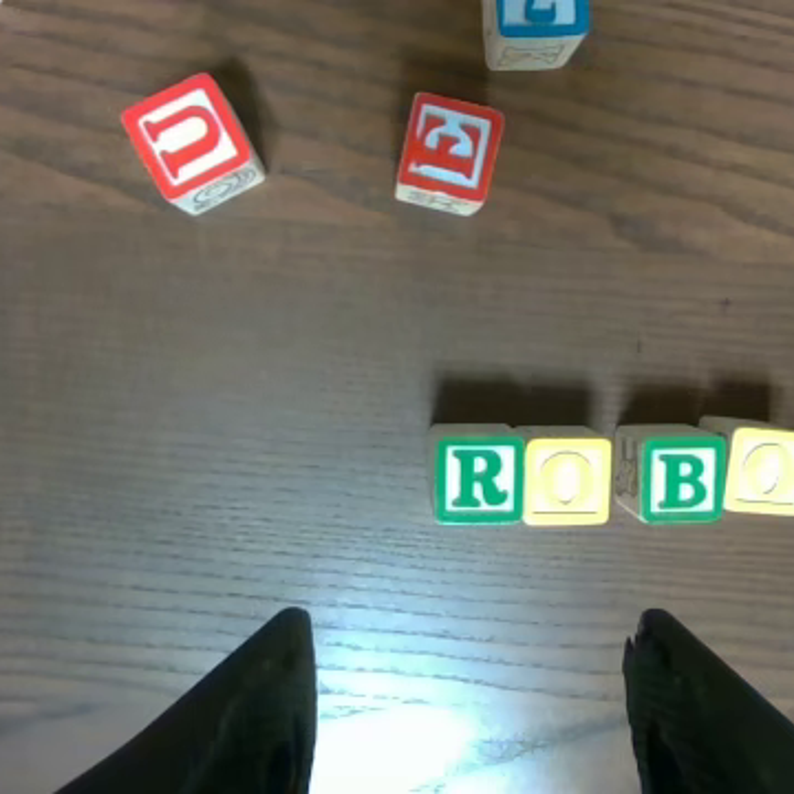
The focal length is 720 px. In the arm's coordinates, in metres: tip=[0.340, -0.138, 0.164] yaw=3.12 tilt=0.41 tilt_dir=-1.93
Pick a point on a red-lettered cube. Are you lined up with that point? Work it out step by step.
Red-lettered cube: pixel (184, 124)
Where the gripper would land: (397, 453)
Gap right in the image ~ -0.066 m
Gap up in the image ~ 0.107 m
Image right, in the arm's axes = (cos(yaw), sin(yaw)) = (cos(3.12), sin(3.12)) = (-1.000, 0.022)
Image up, in the arm's axes = (-sin(yaw), cos(yaw)) = (-0.022, -1.000)
Move = gap right * image right + gap up * image up = -0.066 * (-1.000, 0.022) + 0.107 * (-0.022, -1.000) = (0.064, -0.108) m
Goal = tip + move = (0.340, -0.138) + (0.064, -0.108) = (0.404, -0.246) m
Length of the move = sqrt(0.064**2 + (-0.108)**2) = 0.126 m
Lined up (within 0.02 m)? 0.126 >= 0.02, so no
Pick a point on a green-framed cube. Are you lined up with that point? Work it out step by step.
Green-framed cube: pixel (477, 451)
Where the gripper would land: (397, 453)
Gap right in the image ~ 0.026 m
Gap up in the image ~ 0.005 m
Image right, in the arm's axes = (cos(yaw), sin(yaw)) = (cos(3.12), sin(3.12)) = (-1.000, 0.022)
Image up, in the arm's axes = (-sin(yaw), cos(yaw)) = (-0.022, -1.000)
Move = gap right * image right + gap up * image up = 0.026 * (-1.000, 0.022) + 0.005 * (-0.022, -1.000) = (-0.026, -0.004) m
Goal = tip + move = (0.340, -0.138) + (-0.026, -0.004) = (0.314, -0.142) m
Length of the move = sqrt((-0.026)**2 + (-0.004)**2) = 0.026 m
Lined up (within 0.02 m)? 0.026 >= 0.02, so no
